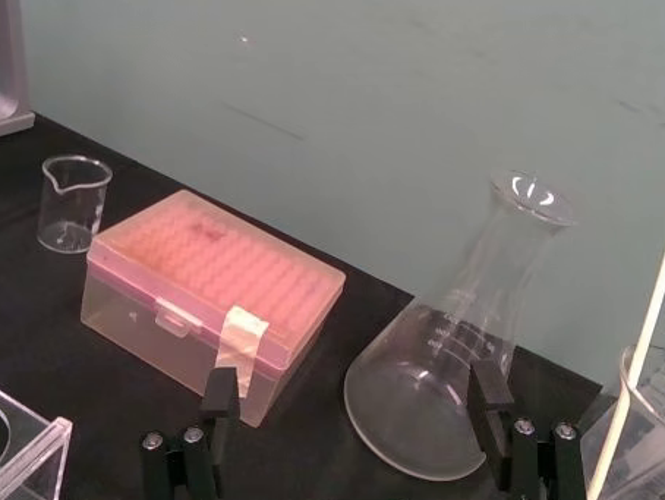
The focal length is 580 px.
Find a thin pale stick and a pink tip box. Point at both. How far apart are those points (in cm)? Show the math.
Thin pale stick: at (654, 304), depth: about 28.1 cm
Pink tip box: at (214, 293), depth: about 28.0 cm
Gap in the image plane: about 21.5 cm
Depth gap = 28.1 - 28.0 = 0.1 cm
Straight-line distance = sqrt(gap in the image plane^2 + depth gap^2) = sqrt(21.5^2 + 0.1^2) = 21.5 cm
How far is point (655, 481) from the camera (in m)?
0.251
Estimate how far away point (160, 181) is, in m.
0.464
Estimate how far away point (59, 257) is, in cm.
35.0
